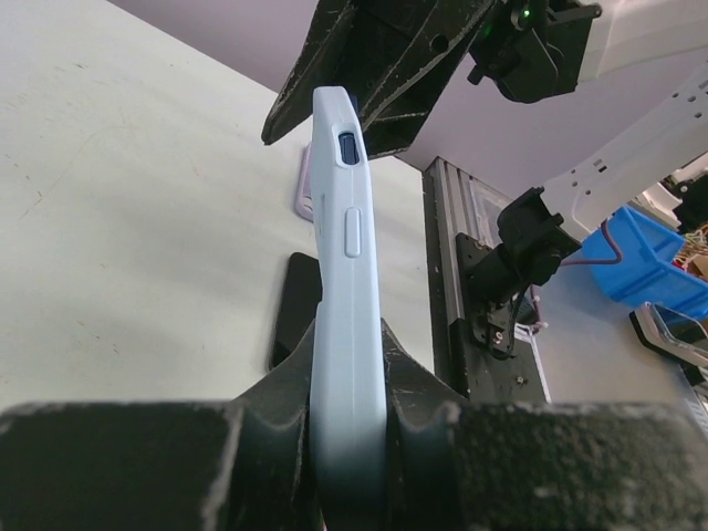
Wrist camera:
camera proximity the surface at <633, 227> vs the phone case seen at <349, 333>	phone case seen at <349, 333>
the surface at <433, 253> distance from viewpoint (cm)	60
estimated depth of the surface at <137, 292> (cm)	34
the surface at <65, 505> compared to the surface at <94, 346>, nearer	surface at <65, 505>
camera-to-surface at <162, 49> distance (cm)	58
